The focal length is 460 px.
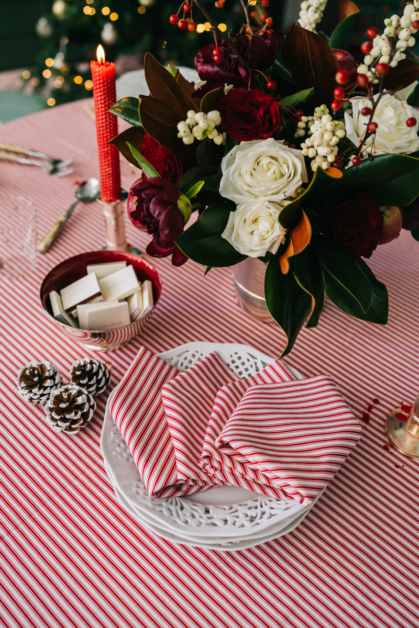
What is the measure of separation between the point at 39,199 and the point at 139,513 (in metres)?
0.79

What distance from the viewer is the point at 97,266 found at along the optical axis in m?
0.81

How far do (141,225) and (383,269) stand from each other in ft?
1.93

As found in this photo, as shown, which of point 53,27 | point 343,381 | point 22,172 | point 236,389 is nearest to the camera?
point 236,389

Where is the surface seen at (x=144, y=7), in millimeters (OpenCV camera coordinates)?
(-320, -1516, 2291)

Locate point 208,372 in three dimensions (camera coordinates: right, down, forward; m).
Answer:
(0.00, 0.09, 0.69)

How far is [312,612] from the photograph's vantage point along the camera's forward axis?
0.54 m

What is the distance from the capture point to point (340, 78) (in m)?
0.47

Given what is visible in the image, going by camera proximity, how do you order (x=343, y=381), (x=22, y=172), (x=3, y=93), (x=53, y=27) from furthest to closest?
(x=3, y=93) > (x=53, y=27) > (x=22, y=172) > (x=343, y=381)

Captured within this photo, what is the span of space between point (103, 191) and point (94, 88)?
17 centimetres

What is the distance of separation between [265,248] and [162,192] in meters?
0.14

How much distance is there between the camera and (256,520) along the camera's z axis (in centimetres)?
55

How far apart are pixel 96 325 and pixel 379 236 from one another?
1.44 feet

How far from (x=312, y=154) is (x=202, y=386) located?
34 cm

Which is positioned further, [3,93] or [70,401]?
[3,93]

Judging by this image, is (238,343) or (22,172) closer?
(238,343)

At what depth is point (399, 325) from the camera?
34.4 inches

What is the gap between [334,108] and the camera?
0.52 metres

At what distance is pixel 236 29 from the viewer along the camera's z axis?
2672 mm

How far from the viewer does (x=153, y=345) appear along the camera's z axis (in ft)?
2.68

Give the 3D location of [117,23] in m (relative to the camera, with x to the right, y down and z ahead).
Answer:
(-0.45, -1.43, 2.28)

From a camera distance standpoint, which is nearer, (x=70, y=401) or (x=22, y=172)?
(x=70, y=401)

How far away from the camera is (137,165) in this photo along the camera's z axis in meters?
0.71
